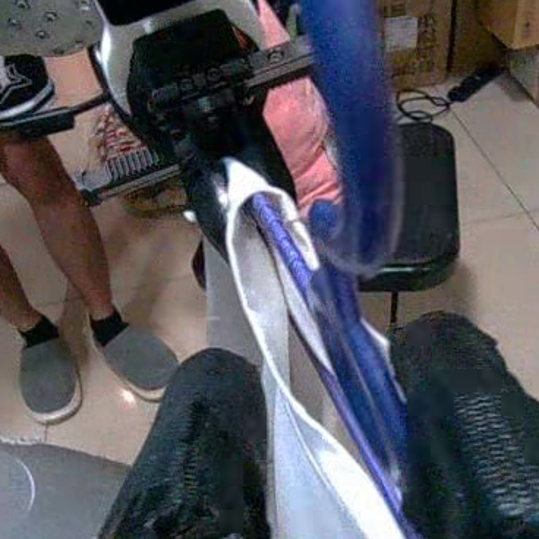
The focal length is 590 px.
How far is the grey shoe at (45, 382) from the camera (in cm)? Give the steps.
Physical span ≈ 11.2 cm
Edge pixels: (20, 390), (77, 374)
Span in pixels = √((77 − 20)² + (390 − 374)²) = 59 px
Depth = focal length × physical span / span in pixels = 590 × 11.2 / 59 = 112.0 cm
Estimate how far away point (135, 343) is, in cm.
118.4
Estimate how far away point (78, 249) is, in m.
1.055
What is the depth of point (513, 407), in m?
0.063
